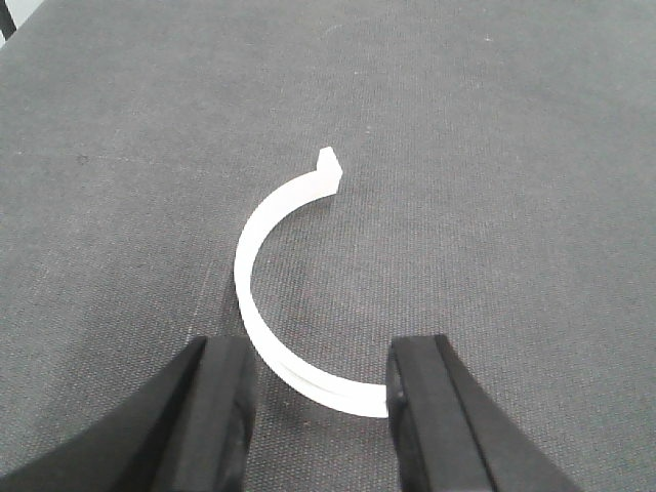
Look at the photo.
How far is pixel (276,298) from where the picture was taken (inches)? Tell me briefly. It's 12.0 in away.
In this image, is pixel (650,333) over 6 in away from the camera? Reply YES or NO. YES
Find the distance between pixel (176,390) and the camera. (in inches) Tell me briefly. 3.4 in or so.
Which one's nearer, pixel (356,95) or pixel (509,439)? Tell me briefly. Pixel (509,439) is closest.
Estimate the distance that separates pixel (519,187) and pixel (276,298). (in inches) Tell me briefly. Approximately 7.8 in.
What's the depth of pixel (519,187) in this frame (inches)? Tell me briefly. 14.7 in, roughly.
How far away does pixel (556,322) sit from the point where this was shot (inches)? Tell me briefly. The camera is 12.1 in from pixel (556,322).
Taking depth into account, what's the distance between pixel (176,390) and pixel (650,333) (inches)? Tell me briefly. That's roughly 12.4 in.
